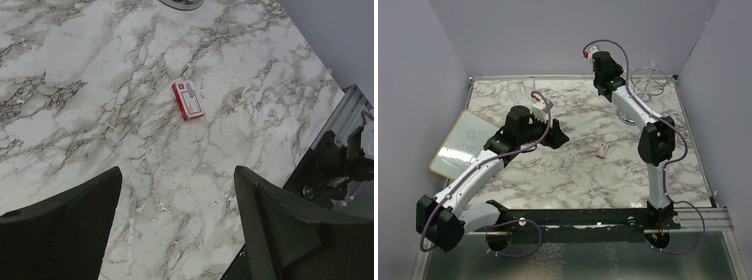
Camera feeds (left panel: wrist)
Question: the small red-and-white card at (x=188, y=100) further from lens than pixel (x=322, y=220)
Answer yes or no.
Answer: Yes

Question: Judging from the image, how far is the small red-and-white card at (x=188, y=100) from pixel (x=191, y=237)? Round it. Write numbers in words.
Answer: Nine inches

Question: Depth-wise, pixel (x=278, y=84) or pixel (x=191, y=237): which comes first?
Answer: Pixel (x=191, y=237)

Question: depth from camera for pixel (x=94, y=78)
Round it. Write numbers in words.
Answer: Fourteen inches

